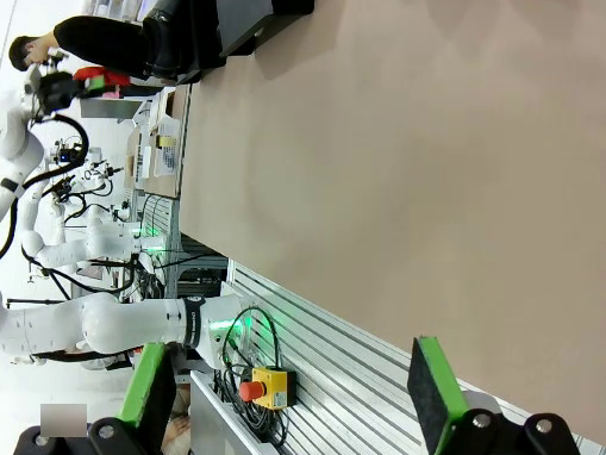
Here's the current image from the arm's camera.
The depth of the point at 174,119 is 1.98 metres.
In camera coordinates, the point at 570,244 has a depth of 0.24 metres.
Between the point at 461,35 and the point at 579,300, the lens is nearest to the point at 579,300.
